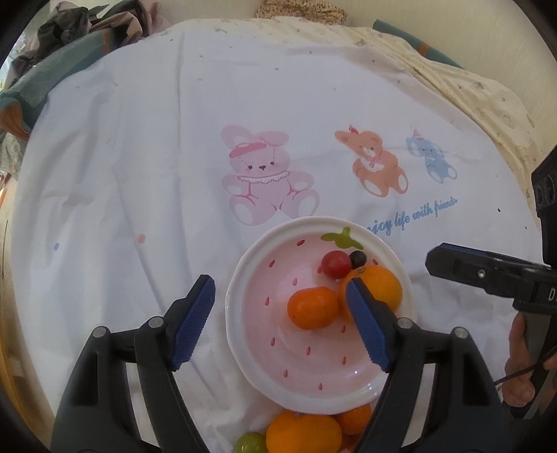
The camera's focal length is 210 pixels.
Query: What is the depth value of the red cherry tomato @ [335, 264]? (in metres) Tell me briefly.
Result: 0.203 meters from the camera.
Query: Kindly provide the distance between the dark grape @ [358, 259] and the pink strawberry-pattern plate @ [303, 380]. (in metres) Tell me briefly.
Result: Looks like 0.135 meters.
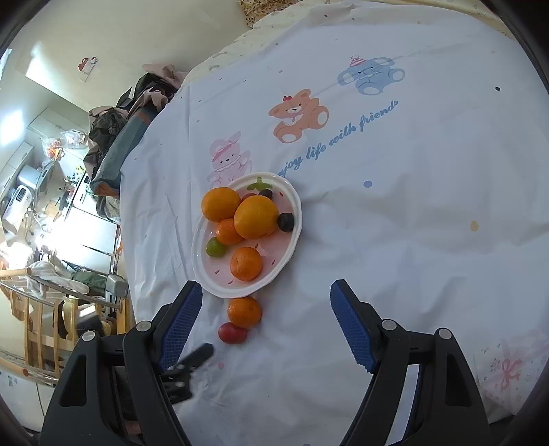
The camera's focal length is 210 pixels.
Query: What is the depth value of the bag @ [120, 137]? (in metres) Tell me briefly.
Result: 0.599 meters from the camera.
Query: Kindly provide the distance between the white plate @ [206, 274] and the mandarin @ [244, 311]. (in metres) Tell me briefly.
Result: Looks like 0.100 meters.
